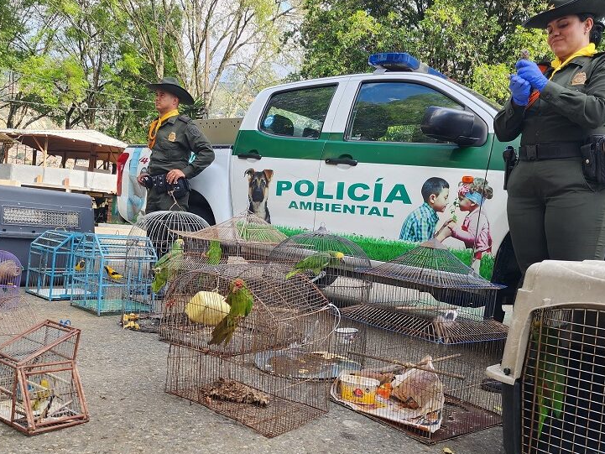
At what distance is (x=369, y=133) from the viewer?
520 centimetres

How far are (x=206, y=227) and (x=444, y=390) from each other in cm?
304

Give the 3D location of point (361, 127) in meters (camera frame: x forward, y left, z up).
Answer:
(5.29, -0.53, 0.90)

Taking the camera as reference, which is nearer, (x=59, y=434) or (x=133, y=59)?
(x=59, y=434)

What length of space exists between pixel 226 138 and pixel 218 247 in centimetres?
348

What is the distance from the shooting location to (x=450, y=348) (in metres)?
4.00

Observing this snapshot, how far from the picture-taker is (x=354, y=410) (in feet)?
10.8

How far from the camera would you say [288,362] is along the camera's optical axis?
3.43 meters

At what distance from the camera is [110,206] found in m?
21.9

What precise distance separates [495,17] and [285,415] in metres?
13.3

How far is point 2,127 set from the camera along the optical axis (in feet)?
115

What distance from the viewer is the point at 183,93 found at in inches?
250

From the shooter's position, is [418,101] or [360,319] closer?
[360,319]

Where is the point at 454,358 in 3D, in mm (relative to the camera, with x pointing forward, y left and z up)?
(3582, -929, -806)

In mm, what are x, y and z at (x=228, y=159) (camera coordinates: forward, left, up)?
(6174, 776, 715)

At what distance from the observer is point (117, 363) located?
12.5 ft

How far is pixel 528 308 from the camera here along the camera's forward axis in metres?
2.22

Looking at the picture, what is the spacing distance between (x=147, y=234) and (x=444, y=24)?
1041 centimetres

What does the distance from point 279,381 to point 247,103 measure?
24.7 metres

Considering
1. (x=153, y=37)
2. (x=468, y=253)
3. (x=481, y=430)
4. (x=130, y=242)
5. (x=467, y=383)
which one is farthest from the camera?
(x=153, y=37)

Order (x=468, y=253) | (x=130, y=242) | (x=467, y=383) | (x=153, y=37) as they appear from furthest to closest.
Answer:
(x=153, y=37) → (x=130, y=242) → (x=468, y=253) → (x=467, y=383)

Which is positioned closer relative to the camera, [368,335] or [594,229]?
[594,229]

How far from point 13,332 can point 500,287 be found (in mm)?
2946
